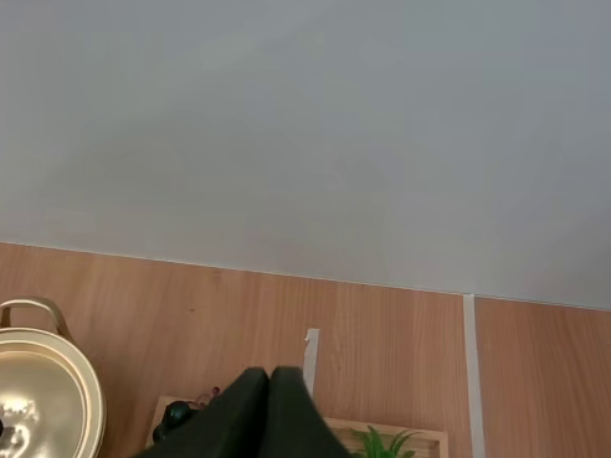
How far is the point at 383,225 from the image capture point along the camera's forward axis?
43.5 cm

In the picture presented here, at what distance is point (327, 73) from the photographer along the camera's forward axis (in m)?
0.302

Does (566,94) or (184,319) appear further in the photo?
(184,319)

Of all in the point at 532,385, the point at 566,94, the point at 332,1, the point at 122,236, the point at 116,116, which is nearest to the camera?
the point at 332,1

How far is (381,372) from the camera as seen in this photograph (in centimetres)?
47.1

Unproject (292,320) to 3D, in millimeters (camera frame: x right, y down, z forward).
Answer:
(-13, 97, 502)

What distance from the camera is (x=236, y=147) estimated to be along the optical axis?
371 millimetres

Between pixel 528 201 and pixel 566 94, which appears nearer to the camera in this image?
pixel 566 94

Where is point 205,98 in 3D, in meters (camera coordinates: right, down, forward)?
(-0.067, -0.088, 0.333)

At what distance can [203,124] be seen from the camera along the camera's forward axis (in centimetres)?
35.5

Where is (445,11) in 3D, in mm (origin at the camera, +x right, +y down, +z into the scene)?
(74, -114, 255)

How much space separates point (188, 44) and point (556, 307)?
453mm

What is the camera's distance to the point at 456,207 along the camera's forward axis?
39.9 cm

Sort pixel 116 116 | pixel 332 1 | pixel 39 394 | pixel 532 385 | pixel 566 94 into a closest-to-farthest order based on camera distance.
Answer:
pixel 332 1 → pixel 566 94 → pixel 116 116 → pixel 39 394 → pixel 532 385

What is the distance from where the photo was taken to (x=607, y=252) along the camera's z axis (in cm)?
42.3

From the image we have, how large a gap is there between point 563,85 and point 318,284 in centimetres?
31.7

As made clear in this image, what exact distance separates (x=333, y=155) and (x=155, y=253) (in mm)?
261

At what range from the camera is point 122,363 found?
0.476 m

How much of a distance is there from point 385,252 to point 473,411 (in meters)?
0.177

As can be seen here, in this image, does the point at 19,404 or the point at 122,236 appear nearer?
the point at 19,404

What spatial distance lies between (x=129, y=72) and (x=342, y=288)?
0.304 m

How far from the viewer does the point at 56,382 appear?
395 millimetres

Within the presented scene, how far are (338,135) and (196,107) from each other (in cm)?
10.0
